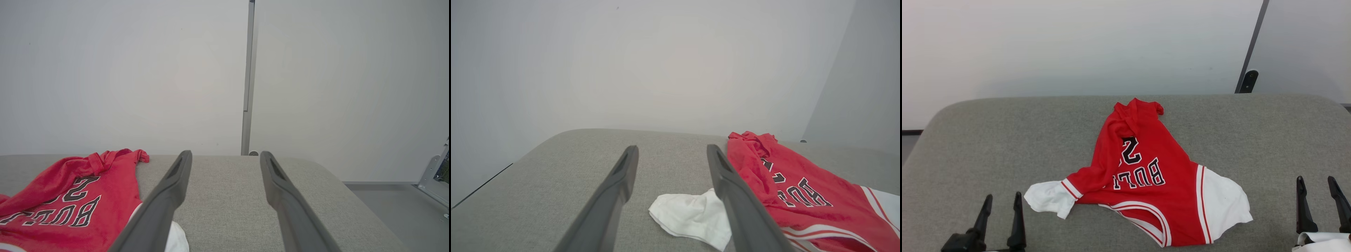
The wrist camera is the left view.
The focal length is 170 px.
Input: Taking the spot at pixel (145,175) as the closer one, how much farther is the spot at pixel (309,110)?
1) 115.4 centimetres
2) 29.6 centimetres
3) 58.4 centimetres
Output: 2) 29.6 centimetres
Input: Guess how far the garment at (70,202) is from the lens.
1) 93.3 centimetres
2) 166.5 centimetres
3) 52.3 centimetres
4) 29.3 centimetres
Output: 4) 29.3 centimetres
Input: How far would I have to move to get from the spot at pixel (145,175) to the garment at (70,202) in a straight line?
1) 8.1 centimetres
2) 13.6 centimetres
Output: 2) 13.6 centimetres
Input: What's the camera's distance to the spot at pixel (234,189)?
1) 35.3 centimetres
2) 50.4 centimetres
Output: 1) 35.3 centimetres
Input: Camera-wise, the spot at pixel (251,176) or the spot at pixel (212,83), which is closer?
1) the spot at pixel (251,176)
2) the spot at pixel (212,83)
Output: 1) the spot at pixel (251,176)
